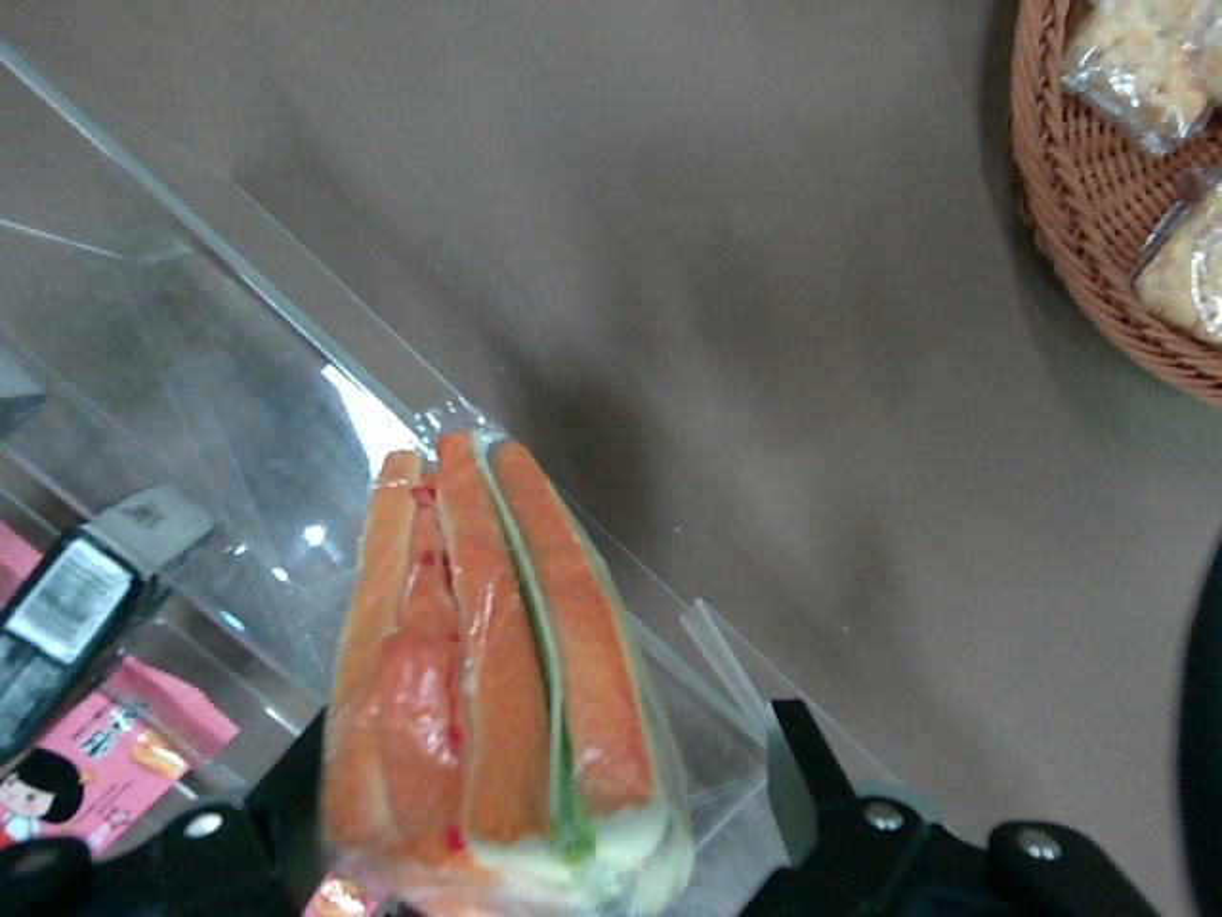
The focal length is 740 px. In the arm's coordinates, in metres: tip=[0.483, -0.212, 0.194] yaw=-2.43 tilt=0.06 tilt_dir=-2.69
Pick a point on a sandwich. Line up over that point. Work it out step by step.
Sandwich: pixel (499, 686)
Going straight down, the gripper lands at: (573, 712)
Error right in the picture ≈ -0.012 m
Error up in the picture ≈ 0.018 m
Picture right, in the arm's axes = (cos(yaw), sin(yaw)) = (cos(-2.43), sin(-2.43)) = (-0.757, -0.653)
Picture up, in the arm's axes = (-sin(yaw), cos(yaw)) = (0.653, -0.757)
Move = error right × picture right + error up × picture up = -0.012 × (-0.757, -0.653) + 0.018 × (0.653, -0.757) = (0.021, -0.006) m
New position = tip + move = (0.483, -0.212) + (0.021, -0.006) = (0.504, -0.218) m
Distance to move = √(0.021² + (-0.006)²) = 0.022 m
Lined up to begin with (within 0.02 m)? 0.022 ≥ 0.02, so no
